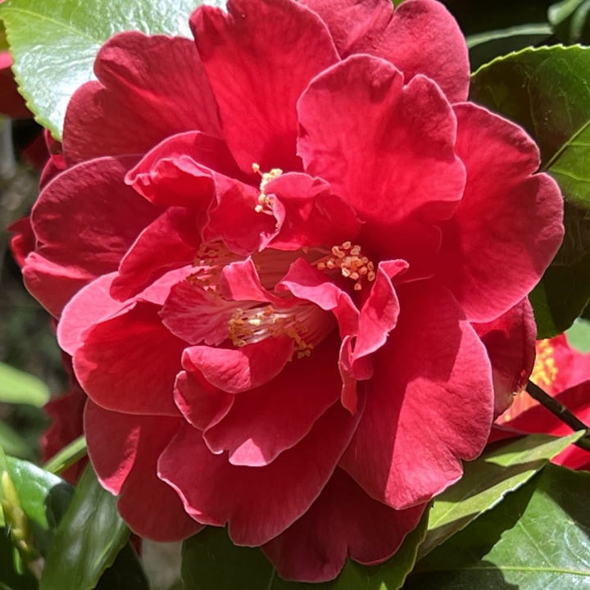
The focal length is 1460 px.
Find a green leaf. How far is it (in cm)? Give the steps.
Position in the image: (258, 570)
Opposite edges: (182, 565), (413, 565)
Size in pixels = 413 − 182 = 231 px
Actual size ≈ 4.8 cm
Depth = focal length × actual size ÷ size in pixels = 1460 × 4.8 ÷ 231 = 30.3 cm
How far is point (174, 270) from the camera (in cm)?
28.4
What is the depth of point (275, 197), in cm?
27.1
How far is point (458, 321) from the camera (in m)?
0.27
